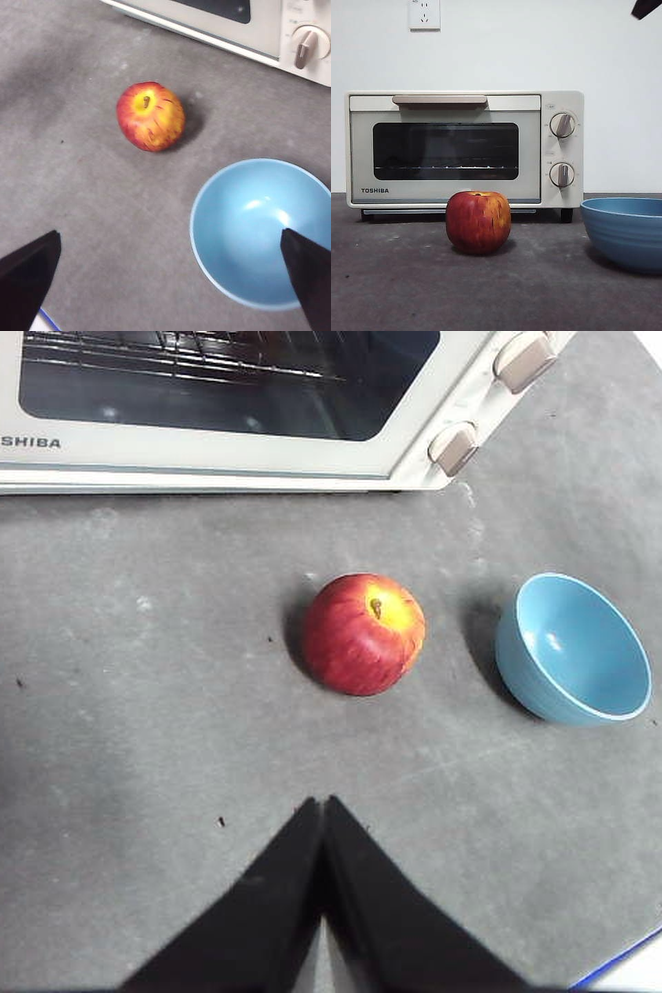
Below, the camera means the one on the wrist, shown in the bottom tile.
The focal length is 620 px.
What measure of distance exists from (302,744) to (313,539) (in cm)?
16.8

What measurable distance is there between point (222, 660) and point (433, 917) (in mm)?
317

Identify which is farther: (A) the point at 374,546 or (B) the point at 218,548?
(A) the point at 374,546

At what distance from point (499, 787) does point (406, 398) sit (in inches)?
10.53

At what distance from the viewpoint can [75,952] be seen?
0.901 feet

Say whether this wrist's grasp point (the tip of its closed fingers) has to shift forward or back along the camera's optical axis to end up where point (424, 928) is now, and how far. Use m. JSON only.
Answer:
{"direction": "back", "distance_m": 0.049}

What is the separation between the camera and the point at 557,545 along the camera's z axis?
0.618 m

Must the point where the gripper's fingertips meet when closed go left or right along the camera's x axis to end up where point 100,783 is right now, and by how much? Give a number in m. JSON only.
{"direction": "left", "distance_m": 0.116}

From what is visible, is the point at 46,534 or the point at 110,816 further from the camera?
the point at 46,534

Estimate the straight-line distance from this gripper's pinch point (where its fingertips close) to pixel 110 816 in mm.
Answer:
220

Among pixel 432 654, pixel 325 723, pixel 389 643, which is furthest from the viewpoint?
pixel 432 654

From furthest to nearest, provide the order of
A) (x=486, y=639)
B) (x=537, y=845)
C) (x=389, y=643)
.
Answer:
(x=486, y=639), (x=537, y=845), (x=389, y=643)

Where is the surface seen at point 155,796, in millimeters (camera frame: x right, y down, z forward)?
(-91, 70, 324)

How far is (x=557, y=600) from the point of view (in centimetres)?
50.2

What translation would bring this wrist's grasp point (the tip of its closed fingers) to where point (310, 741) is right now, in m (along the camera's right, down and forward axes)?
(-0.012, 0.019, 0.259)

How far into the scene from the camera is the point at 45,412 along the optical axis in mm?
314

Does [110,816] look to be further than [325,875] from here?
Yes

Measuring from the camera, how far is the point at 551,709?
44.2 centimetres

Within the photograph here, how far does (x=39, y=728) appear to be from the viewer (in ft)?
1.032

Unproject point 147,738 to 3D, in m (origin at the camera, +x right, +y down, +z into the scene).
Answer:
(-0.099, 0.041, 0.337)

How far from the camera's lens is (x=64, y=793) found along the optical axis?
11.98 inches

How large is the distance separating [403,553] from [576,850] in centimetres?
25.4

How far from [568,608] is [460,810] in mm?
201

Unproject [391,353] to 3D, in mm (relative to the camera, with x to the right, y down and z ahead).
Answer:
(36, -183, 375)

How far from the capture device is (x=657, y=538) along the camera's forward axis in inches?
28.20

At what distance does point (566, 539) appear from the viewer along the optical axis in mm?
628

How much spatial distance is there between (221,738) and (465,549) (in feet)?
0.979
